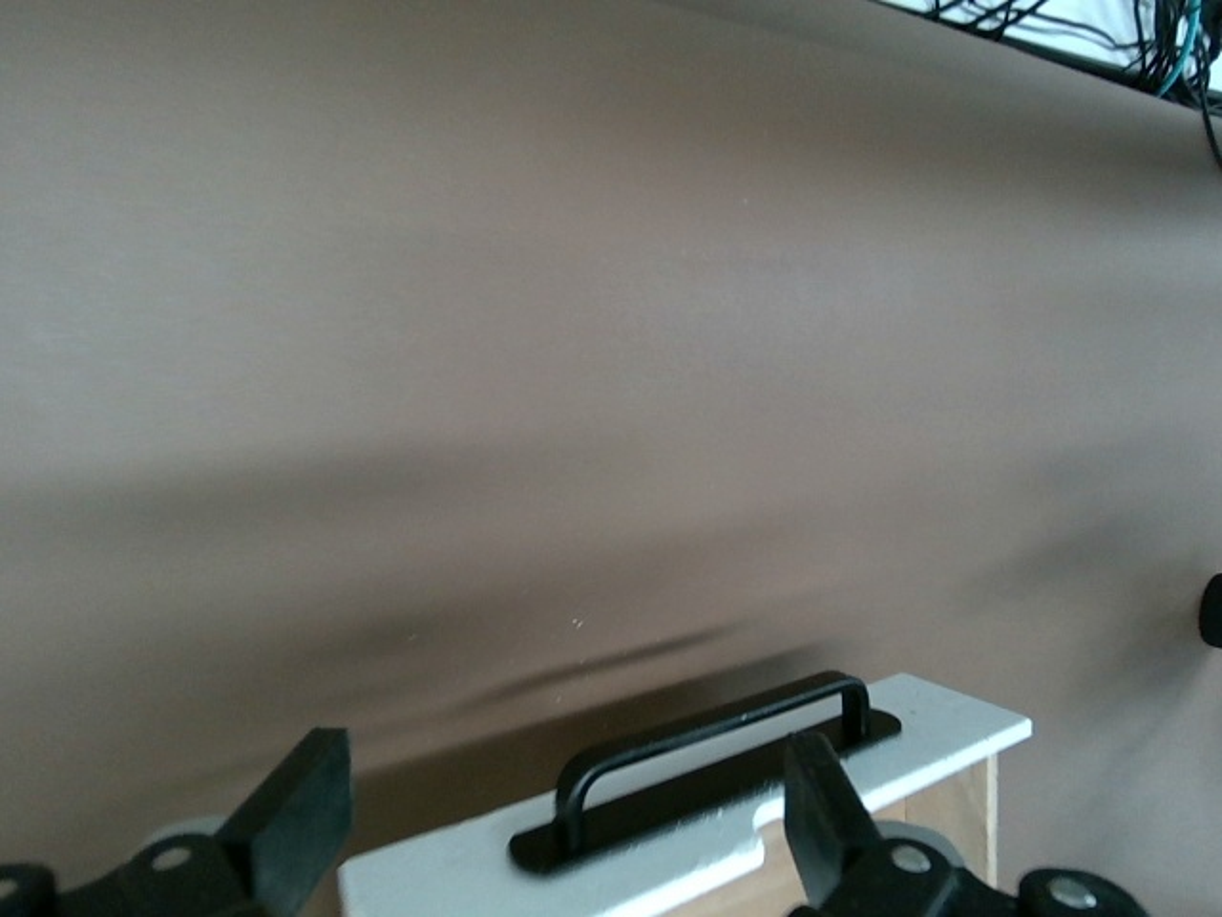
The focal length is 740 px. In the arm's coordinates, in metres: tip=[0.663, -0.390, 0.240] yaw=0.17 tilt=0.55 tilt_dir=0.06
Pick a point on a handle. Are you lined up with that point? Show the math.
Handle: pixel (596, 763)
Going straight down, the gripper lands at: (343, 536)
Offset right in the picture ≈ 0.066 m
Offset up in the picture ≈ -0.077 m
Picture right, in the arm's axes = (cos(yaw), sin(yaw)) = (cos(0.17), sin(0.17)) = (0.986, 0.169)
Picture up, in the arm's axes = (-sin(yaw), cos(yaw)) = (-0.169, 0.986)
Move = offset right · picture right + offset up · picture up = 0.066 · (0.986, 0.169) + (-0.077) · (-0.169, 0.986) = (0.078, -0.065) m
Goal = tip + move = (0.663, -0.390) + (0.078, -0.065) = (0.741, -0.455) m
Distance to move = √(0.078² + (-0.065)²) = 0.102 m
Lined up (within 0.02 m)? 0.102 ≥ 0.02, so no
